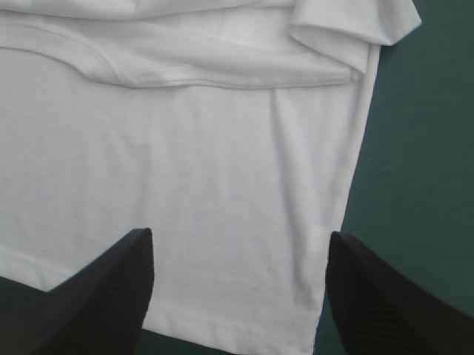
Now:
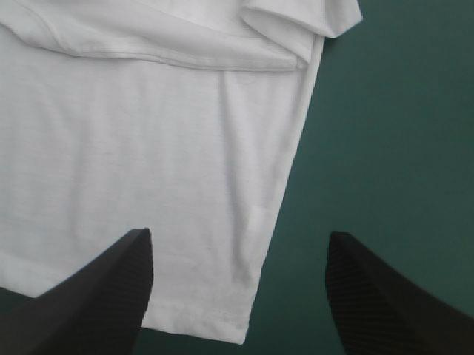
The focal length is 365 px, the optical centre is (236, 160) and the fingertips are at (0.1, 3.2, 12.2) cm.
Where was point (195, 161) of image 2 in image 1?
[250, 181]
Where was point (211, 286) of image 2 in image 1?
[273, 307]
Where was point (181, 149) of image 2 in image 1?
[235, 169]
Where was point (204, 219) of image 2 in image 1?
[262, 239]
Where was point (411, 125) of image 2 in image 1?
out of view
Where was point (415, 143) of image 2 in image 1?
out of view
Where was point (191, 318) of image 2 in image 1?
[254, 339]
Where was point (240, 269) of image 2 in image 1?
[301, 290]
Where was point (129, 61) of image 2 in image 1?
[183, 87]
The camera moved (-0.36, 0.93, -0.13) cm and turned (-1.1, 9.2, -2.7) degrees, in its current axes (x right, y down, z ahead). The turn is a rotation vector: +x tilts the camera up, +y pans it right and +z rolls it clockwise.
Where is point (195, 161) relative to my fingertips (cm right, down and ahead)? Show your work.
In image 1: (250, 181)
Lens distortion: small
With the camera's turn undone = (250, 181) rotated by (1.1, -9.2, 2.7) degrees = (190, 173)
Shift in y = 173 − 161 = 12 px
Pixels from centre = 173 − 160 = 13 px
Depth = (focal length × move down − pixels from centre × move ahead) / shift = (365 × 0.93 − 13 × (-0.13)) / 12 = (339.45 − (-1.69)) / 12 = 341.14 / 12 = 28.4 cm
Right of the camera = (x − centre x) × depth / focal length = (195 − 236) × 28.4 / 365 = -3.2 cm
Down from the camera = (y − centre y) × depth / focal length = (161 − 160) × 28.4 / 365 = 0.1 cm
Offset = (right, down, depth) − fingertips = (-3.2, 0.1, 28.4) − (0.1, 3.2, 12.2) = (-3.3, -3.1, 16.2) cm
Would closing now pinch that exact spot? no
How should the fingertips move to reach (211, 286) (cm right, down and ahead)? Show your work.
In image 1: (273, 307)
Lens distortion: small
With the camera's turn undone = (273, 307) rotated by (1.1, -9.2, 2.7) degrees = (207, 299)
Shift in y = 299 − 286 = 13 px
Pixels from centre = 299 − 160 = 139 px
Depth = (focal length × move down − pixels from centre × move ahead) / shift = (365 × 0.93 − 139 × (-0.13)) / 13 = (339.45 − (-18.07)) / 13 = 357.52 / 13 = 27.5 cm
Right of the camera = (x − centre x) × depth / focal length = (211 − 236) × 27.5 / 365 = -1.9 cm
Down from the camera = (y − centre y) × depth / focal length = (286 − 160) × 27.5 / 365 = 9.5 cm
Offset = (right, down, depth) − fingertips = (-1.9, 9.5, 27.5) − (0.1, 3.2, 12.2) = (-2.0, 6.3, 15.3) cm
Would closing now pinch that exact spot? no
